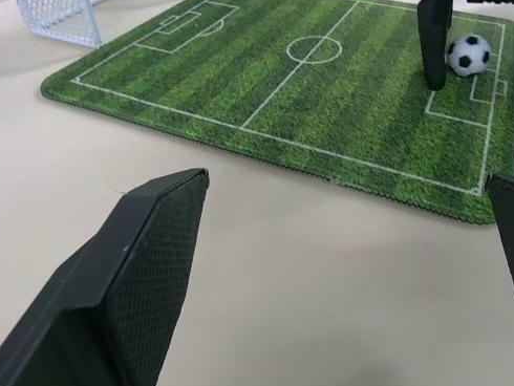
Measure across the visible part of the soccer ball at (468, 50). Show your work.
Actual size: about 2.1 cm
Endpoints: (466, 36), (472, 74)
Size in pixels = sqrt((472 - 466)^2 + (74 - 36)^2) = 38 px
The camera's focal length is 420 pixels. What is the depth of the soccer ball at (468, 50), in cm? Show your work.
Depth = focal length * actual size / size in pixels = 420 * 2.1 / 38 = 23.2 cm
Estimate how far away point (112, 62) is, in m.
0.236
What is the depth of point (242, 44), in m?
0.253
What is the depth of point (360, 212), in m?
0.153
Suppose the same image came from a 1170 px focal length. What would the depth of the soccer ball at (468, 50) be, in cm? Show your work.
Depth = focal length * actual size / size in pixels = 1170 * 2.1 / 38 = 64.7 cm
